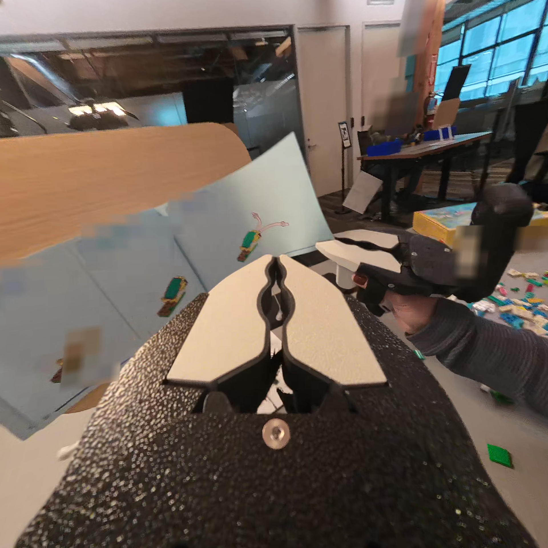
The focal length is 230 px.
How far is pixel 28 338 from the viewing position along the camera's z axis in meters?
0.19

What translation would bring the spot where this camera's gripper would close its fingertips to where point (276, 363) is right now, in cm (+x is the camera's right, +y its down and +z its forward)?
(0.3, 16.1, 24.7)

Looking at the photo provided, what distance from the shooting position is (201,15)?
108.86 inches

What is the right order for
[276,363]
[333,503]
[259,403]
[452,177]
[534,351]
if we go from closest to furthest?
[333,503] → [534,351] → [259,403] → [276,363] → [452,177]

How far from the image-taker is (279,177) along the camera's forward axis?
256 mm

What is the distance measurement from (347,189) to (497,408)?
4735 mm

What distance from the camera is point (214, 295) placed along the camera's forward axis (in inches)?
3.73

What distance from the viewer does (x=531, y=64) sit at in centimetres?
391.3

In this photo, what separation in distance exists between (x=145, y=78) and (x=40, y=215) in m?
3.84

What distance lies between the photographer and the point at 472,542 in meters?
0.04

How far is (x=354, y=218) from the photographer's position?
3.07 m

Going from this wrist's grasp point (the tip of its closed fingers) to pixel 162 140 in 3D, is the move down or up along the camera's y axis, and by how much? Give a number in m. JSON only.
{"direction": "up", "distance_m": 0.146}

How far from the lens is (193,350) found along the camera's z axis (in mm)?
72

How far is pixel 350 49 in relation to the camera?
11.836 feet

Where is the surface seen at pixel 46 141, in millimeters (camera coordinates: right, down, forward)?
(-200, -116, 202)

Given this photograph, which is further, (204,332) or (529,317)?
(529,317)

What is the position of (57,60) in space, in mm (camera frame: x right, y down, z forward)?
(-2419, -2393, 2572)

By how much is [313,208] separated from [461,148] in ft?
10.41

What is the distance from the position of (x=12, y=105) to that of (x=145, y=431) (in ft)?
13.88

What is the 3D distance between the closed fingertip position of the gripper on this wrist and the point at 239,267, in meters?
0.16

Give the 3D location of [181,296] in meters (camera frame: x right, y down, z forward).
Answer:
(-0.102, 0.026, 0.255)

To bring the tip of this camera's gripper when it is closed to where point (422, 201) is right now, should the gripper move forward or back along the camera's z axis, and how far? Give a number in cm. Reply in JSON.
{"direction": "forward", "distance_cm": 285.8}

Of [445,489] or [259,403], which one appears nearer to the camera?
[445,489]

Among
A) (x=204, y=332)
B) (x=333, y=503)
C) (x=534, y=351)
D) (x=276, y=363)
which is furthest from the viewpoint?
(x=276, y=363)

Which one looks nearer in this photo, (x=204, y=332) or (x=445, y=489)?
(x=445, y=489)

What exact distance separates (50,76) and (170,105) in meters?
1.23

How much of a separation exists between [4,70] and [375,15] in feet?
16.20
